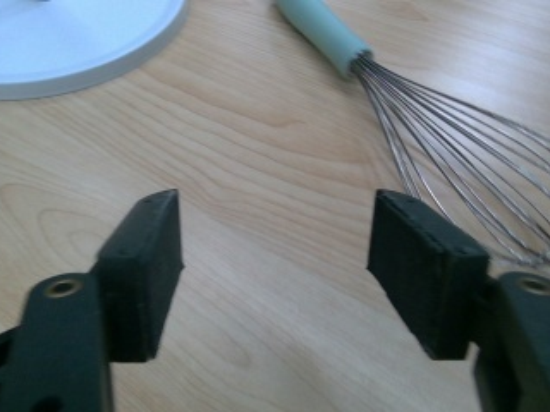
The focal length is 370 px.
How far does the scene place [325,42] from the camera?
0.804 ft

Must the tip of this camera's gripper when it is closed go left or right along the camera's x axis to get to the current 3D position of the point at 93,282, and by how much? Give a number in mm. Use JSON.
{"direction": "left", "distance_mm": 36}

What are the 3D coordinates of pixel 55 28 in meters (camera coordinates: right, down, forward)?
(-0.149, -0.121, 0.245)

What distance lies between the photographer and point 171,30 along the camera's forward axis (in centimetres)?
25.9

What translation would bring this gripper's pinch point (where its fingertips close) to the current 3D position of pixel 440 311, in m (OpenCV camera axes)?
(0.030, 0.015, -0.036)

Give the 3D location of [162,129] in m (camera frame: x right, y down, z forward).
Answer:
(-0.066, -0.045, 0.216)

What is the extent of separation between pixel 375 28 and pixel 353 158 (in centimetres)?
13.5

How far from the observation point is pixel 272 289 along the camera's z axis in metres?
0.17

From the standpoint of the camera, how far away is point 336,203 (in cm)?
19.5

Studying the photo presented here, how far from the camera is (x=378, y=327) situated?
16.1cm

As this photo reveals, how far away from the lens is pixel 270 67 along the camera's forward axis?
0.25 meters

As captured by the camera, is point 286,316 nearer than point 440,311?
No

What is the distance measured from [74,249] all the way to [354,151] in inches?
6.10

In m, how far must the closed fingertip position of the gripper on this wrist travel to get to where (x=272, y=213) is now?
0.08

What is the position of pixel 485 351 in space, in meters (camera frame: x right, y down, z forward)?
(0.040, 0.027, 0.072)

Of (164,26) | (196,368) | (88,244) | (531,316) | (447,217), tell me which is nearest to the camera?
(531,316)

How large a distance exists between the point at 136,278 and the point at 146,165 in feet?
0.47

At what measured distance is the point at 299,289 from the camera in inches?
6.62

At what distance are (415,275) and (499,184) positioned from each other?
15.7 centimetres

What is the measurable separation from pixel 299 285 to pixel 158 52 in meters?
0.19

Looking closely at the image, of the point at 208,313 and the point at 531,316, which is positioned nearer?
the point at 531,316

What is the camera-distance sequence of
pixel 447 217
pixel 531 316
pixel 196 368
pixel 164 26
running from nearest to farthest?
pixel 531 316
pixel 196 368
pixel 447 217
pixel 164 26

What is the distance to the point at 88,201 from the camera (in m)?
0.18

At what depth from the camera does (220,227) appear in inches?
7.18

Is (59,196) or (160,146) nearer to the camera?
(59,196)

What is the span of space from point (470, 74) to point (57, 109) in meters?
0.27

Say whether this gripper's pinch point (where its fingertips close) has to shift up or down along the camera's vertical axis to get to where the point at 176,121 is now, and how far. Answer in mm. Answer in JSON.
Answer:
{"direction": "up", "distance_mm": 57}
